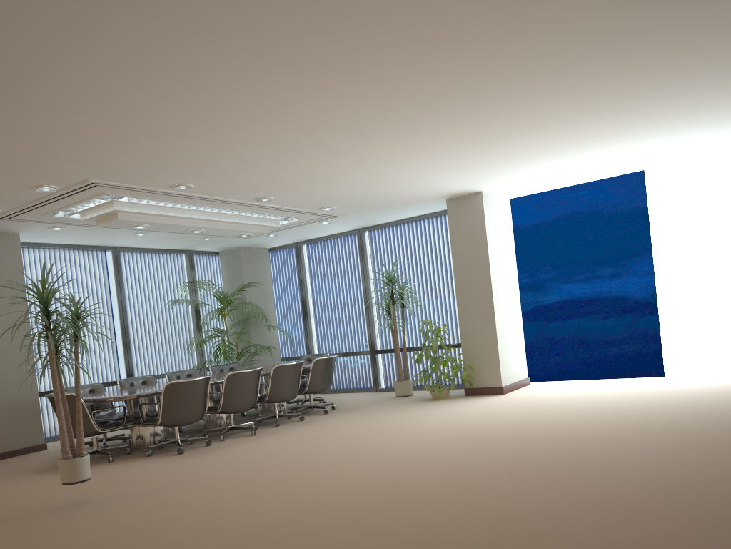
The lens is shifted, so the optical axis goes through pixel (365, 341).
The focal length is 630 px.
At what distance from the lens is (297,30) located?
3779 millimetres

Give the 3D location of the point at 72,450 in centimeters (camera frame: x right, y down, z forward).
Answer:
(-248, 92, 534)

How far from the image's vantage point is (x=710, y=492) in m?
3.83

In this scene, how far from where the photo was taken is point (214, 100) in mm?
4731

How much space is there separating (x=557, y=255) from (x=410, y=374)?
83.3 ft

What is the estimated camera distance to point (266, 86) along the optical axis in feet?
15.0

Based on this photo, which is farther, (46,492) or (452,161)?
(452,161)

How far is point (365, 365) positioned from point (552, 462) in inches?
283

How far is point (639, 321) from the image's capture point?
1312 inches

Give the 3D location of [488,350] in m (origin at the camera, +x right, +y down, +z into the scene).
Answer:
(1.86, 0.14, 9.48)

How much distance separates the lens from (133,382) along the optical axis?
30.5 ft

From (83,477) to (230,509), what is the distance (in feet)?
4.90

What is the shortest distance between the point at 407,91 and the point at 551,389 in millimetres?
5688

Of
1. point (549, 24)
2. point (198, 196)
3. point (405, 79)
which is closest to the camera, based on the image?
point (549, 24)

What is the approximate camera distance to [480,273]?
9453mm

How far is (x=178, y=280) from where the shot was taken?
11.9 m

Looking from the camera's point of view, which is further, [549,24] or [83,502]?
[83,502]

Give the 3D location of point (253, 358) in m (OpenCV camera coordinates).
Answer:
(-2.20, 0.33, 12.29)

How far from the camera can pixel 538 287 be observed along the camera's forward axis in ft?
113

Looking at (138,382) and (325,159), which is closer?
(325,159)

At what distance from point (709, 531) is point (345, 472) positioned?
2.95 metres

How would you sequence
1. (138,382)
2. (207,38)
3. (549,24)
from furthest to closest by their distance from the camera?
(138,382), (549,24), (207,38)

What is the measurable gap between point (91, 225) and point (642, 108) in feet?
23.0
